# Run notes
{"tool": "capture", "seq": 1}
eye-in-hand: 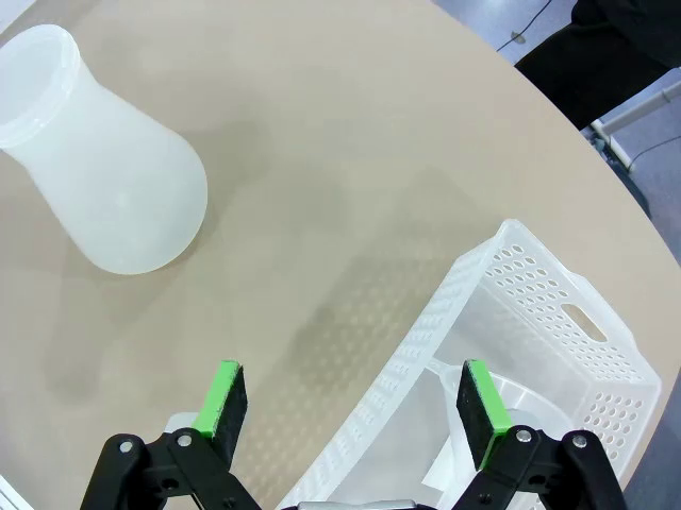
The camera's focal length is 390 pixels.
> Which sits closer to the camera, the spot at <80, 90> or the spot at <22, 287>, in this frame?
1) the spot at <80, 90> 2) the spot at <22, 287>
1
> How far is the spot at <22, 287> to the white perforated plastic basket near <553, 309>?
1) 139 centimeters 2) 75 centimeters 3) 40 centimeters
3
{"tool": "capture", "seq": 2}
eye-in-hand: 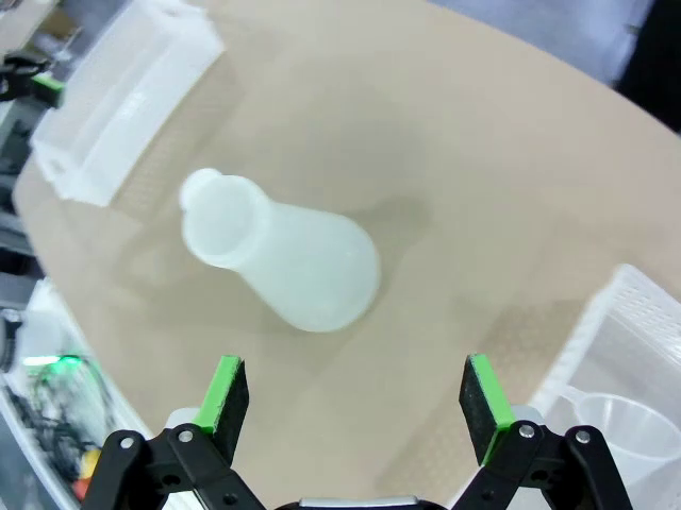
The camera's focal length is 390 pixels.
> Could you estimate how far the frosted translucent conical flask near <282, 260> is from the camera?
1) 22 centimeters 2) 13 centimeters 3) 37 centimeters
1
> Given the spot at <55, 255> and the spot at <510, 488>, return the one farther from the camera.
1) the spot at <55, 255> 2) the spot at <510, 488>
1
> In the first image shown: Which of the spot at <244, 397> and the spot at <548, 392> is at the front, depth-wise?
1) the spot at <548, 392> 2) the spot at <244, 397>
2
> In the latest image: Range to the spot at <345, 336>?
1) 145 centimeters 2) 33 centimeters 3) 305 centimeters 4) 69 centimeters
2
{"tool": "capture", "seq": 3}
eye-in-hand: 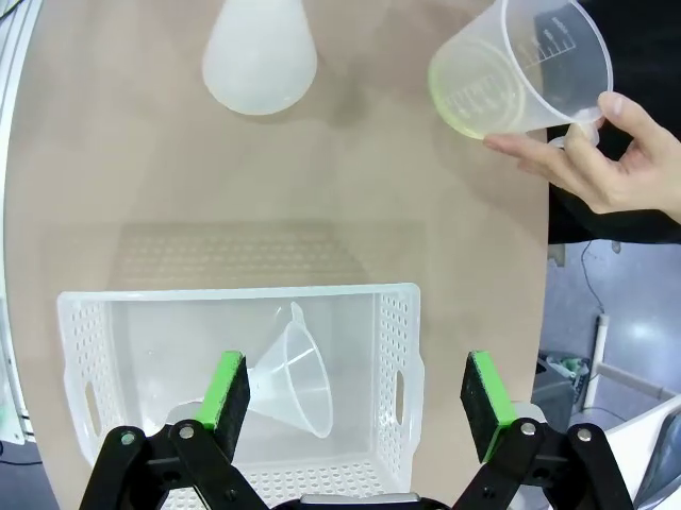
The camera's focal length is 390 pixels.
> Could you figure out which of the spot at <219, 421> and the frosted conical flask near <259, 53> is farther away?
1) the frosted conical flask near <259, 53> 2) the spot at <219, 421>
1
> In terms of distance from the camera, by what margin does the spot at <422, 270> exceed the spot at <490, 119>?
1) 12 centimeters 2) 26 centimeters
1
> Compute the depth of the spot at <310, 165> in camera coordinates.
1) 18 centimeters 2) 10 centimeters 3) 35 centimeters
3
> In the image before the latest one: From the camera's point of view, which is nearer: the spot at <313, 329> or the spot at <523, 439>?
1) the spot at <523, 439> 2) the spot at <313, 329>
1
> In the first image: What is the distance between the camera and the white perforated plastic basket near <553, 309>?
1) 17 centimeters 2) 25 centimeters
2
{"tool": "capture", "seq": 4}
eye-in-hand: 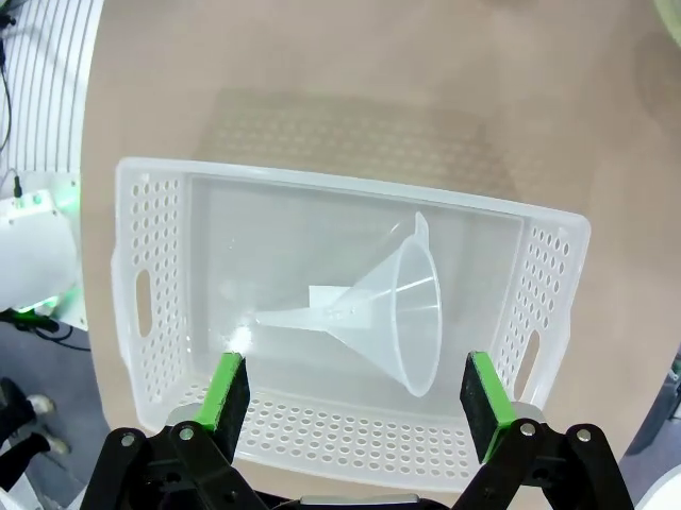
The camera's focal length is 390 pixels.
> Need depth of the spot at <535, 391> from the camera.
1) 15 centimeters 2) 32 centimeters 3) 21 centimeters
3
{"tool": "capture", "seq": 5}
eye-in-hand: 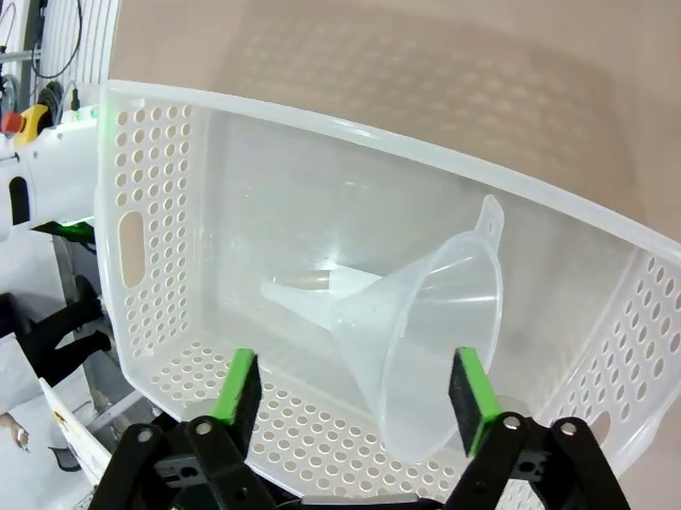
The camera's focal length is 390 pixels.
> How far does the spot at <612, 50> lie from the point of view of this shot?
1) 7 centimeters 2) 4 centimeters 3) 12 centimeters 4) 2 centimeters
3
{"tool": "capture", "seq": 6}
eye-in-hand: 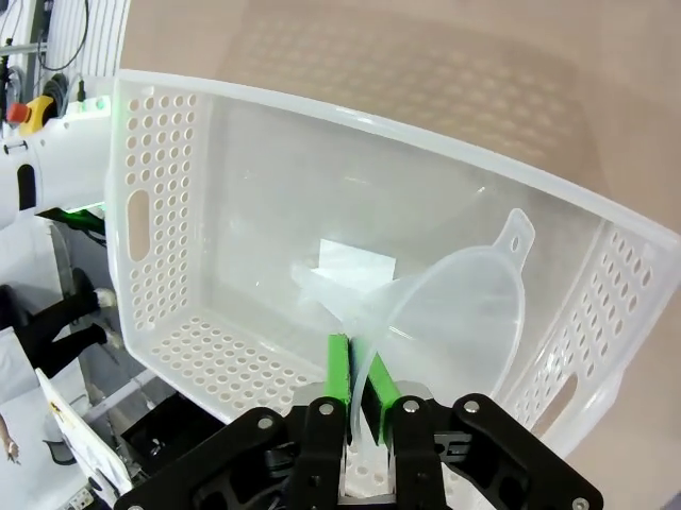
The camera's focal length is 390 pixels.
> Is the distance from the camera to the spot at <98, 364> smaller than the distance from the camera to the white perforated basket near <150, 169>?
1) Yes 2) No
2
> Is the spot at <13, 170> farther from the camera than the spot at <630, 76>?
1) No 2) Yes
2
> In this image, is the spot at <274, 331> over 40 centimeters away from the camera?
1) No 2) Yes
1
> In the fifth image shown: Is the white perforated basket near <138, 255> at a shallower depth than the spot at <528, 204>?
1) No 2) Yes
1
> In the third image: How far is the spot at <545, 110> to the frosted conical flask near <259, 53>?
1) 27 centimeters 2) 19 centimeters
2
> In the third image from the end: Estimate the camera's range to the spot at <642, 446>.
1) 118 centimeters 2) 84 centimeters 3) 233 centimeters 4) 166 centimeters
2
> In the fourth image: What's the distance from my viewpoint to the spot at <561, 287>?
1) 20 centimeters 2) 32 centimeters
1
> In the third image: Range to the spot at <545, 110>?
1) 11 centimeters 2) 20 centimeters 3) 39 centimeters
2
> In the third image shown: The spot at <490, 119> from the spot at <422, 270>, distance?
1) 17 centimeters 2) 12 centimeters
1
